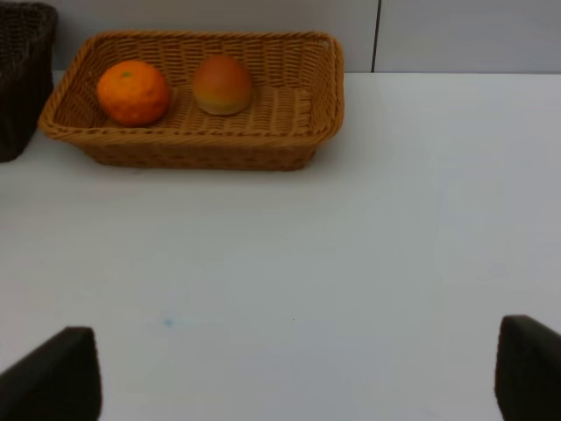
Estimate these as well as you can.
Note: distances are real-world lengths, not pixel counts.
* **distance point (99, 197) to point (448, 137):** 37 cm.
* **point (436, 252) depth from viewpoint:** 47 cm.
* **point (383, 387) z-depth:** 39 cm.
* **point (162, 217) depth (from camera):** 51 cm.
